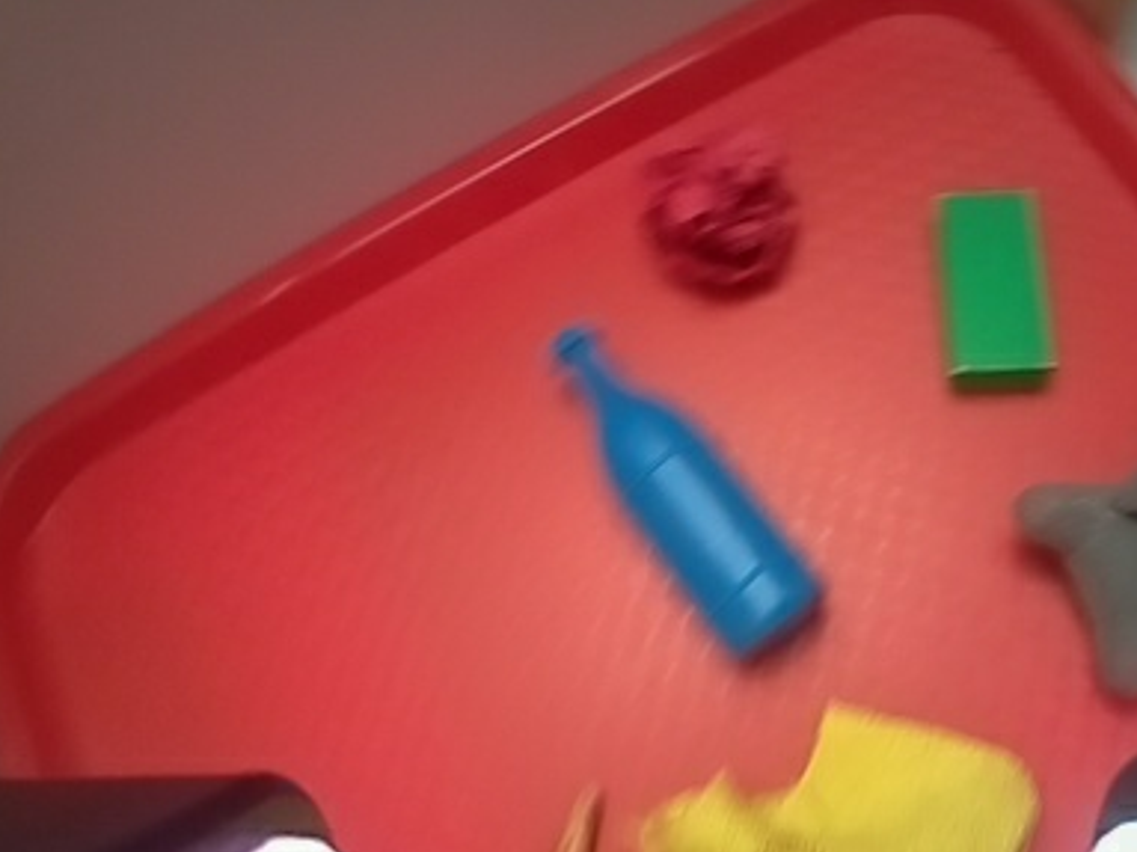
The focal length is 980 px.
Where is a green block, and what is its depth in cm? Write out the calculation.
Location: (998, 331)
Endpoints: (941, 295), (1045, 286)
Size in pixels = √((1045 - 941)² + (295 - 286)²) = 104 px
Actual size ≈ 3.1 cm
Depth = focal length · actual size / size in pixels = 980 · 3.1 / 104 = 29.2 cm
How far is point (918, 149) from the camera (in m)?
0.325
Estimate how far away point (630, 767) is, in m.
0.282
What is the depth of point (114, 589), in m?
0.321
